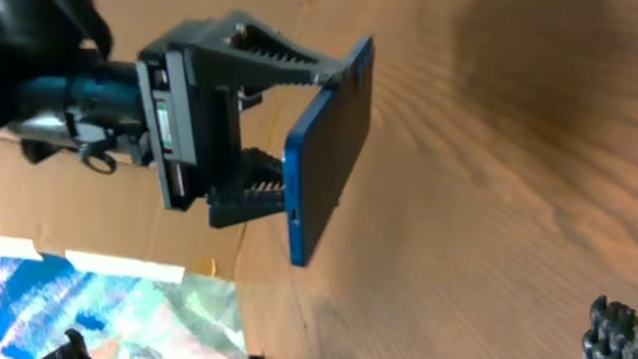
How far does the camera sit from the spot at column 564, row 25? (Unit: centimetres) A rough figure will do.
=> 28 cm
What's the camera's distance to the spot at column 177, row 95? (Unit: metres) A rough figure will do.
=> 0.24 m
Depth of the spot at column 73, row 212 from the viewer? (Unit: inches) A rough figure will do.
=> 37 in
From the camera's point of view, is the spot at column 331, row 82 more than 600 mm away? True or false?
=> false
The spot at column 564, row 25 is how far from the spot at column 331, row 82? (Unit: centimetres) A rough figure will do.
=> 14 cm
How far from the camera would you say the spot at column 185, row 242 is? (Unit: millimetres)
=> 1018 mm
